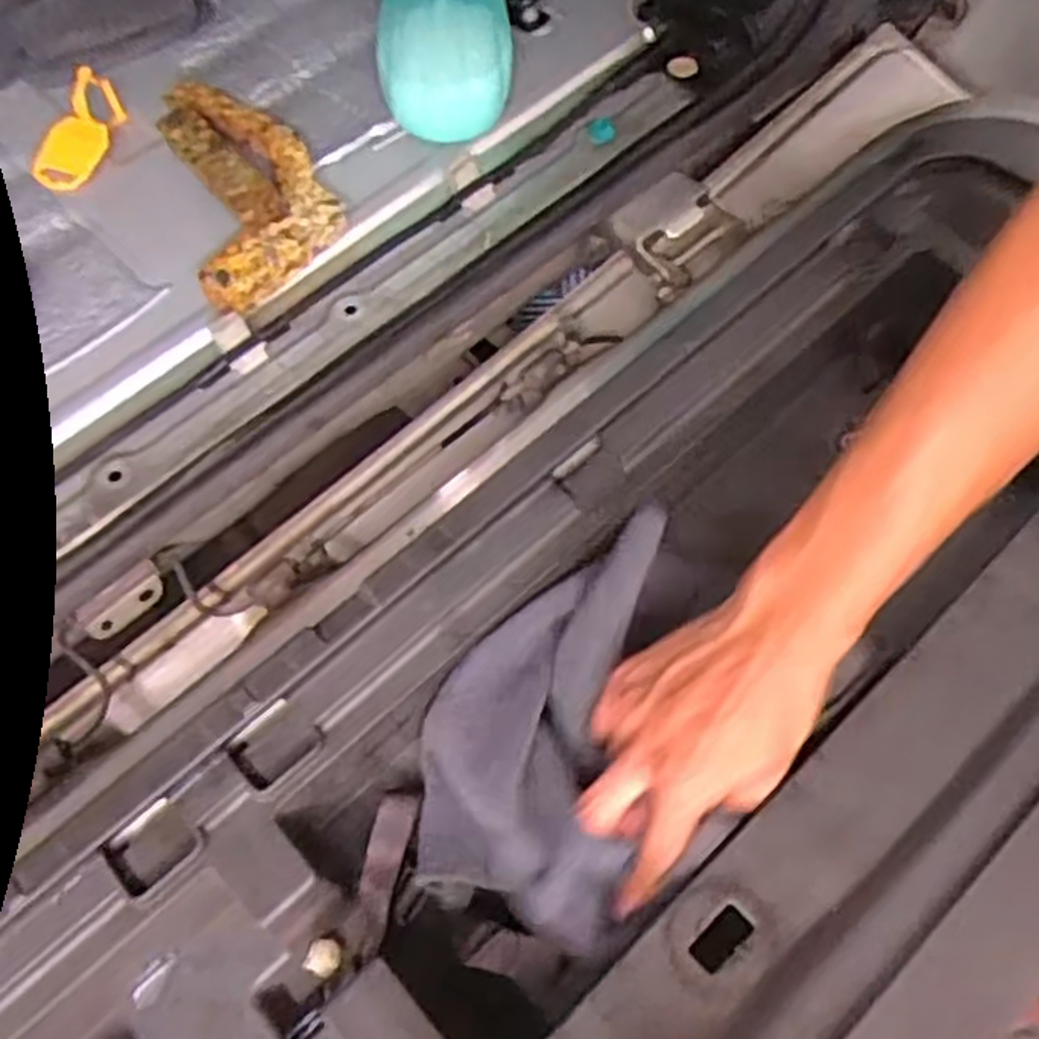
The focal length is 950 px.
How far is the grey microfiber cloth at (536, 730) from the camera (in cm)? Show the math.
Edge pixels: (635, 515), (590, 956)
Physical size ≈ 22.4 cm
Apparent size = √((635 − 590)² + (956 − 515)²) = 443 px
Depth = focal length × physical size / apparent size = 950 × 22.4 / 443 = 48.0 cm
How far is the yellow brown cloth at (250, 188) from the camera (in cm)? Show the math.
Edge pixels: (186, 81), (248, 316)
Physical size ≈ 15.7 cm
Apparent size = √((248 − 186)² + (316 − 81)²) = 243 px
Depth = focal length × physical size / apparent size = 950 × 15.7 / 243 = 61.4 cm
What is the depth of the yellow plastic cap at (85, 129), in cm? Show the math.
Edge pixels: (109, 79), (54, 193)
Physical size ≈ 8.6 cm
Apparent size = √((109 − 54)² + (193 − 79)²) = 127 px
Depth = focal length × physical size / apparent size = 950 × 8.6 / 127 = 64.3 cm
